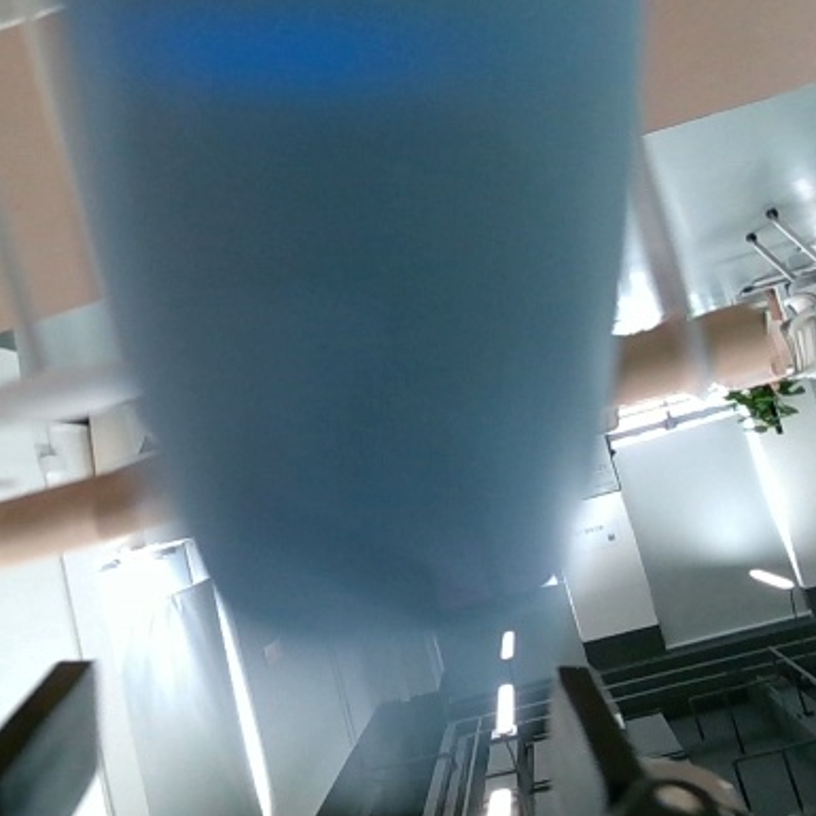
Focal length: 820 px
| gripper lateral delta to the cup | 0.6 cm right |
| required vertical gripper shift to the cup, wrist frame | 8.5 cm up |
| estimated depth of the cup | 11.4 cm |
